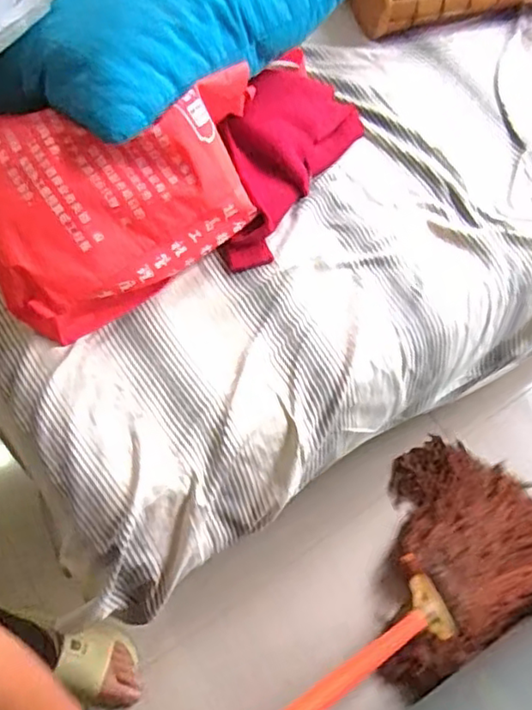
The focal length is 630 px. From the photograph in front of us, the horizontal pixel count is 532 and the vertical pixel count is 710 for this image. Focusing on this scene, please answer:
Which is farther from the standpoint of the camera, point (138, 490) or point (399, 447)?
point (399, 447)

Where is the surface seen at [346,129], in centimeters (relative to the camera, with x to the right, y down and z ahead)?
(11.0, -31.1, 89.3)

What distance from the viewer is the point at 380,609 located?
1.097 meters

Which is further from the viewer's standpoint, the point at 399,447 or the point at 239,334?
the point at 399,447

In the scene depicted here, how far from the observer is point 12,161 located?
71.0 centimetres

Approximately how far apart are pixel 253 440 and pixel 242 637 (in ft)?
1.803

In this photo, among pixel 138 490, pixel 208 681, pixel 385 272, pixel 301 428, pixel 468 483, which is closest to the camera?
pixel 138 490

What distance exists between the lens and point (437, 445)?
123.2cm

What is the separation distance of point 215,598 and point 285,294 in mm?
632

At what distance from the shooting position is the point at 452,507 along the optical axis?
45.01 inches

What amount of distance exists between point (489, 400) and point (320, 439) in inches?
24.87

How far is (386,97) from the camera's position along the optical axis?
0.942 metres

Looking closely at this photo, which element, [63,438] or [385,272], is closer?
[63,438]

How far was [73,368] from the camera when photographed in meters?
0.718

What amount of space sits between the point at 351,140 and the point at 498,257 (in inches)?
10.22

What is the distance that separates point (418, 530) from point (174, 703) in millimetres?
506

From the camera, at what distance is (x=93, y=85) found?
690 mm

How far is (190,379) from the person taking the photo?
28.29 inches

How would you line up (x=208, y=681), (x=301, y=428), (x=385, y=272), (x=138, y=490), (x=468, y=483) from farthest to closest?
(x=468, y=483) > (x=208, y=681) > (x=385, y=272) > (x=301, y=428) > (x=138, y=490)

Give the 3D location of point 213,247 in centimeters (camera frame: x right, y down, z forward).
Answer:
(-6.5, -12.9, 77.6)

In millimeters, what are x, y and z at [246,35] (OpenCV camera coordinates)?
(-24, -385, 780)

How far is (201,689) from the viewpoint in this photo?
103.1cm

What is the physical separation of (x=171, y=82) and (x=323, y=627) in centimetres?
88.4
